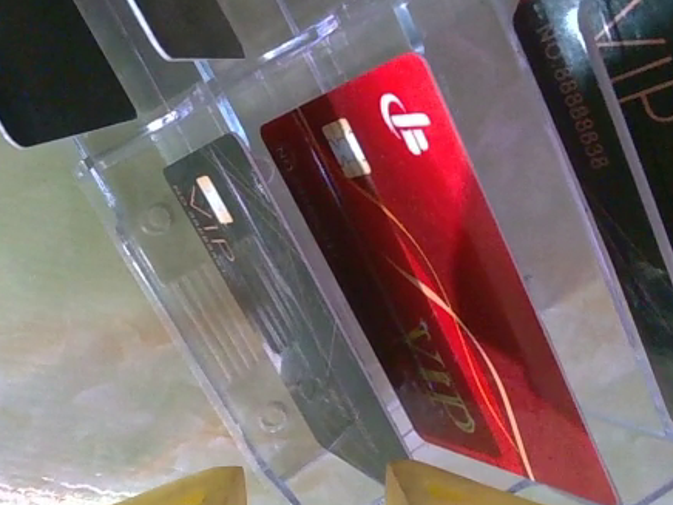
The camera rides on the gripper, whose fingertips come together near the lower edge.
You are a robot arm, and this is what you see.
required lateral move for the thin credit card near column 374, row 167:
right
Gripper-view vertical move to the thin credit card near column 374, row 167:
up
